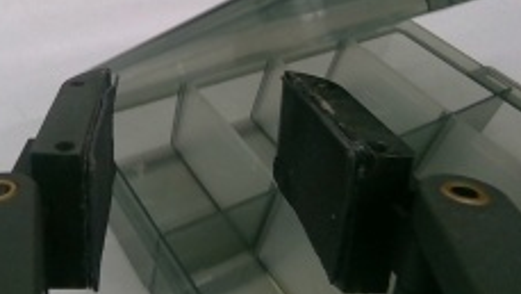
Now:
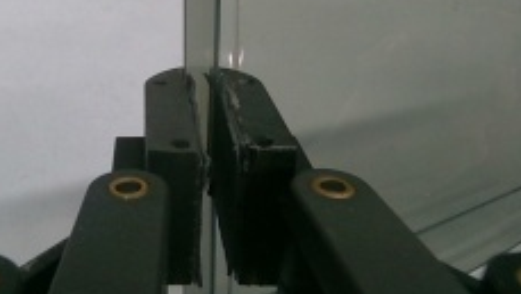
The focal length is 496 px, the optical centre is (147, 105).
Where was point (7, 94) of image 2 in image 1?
out of view
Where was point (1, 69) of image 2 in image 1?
out of view
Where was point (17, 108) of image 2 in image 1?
out of view
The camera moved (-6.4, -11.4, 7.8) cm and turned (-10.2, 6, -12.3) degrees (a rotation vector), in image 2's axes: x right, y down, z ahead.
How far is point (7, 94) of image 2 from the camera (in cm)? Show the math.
Match in image 1: out of view, so can't triangulate
Depth ≈ 19.0 cm
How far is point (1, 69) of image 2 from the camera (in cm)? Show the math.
Match in image 1: out of view, so can't triangulate
Depth ≈ 19.6 cm
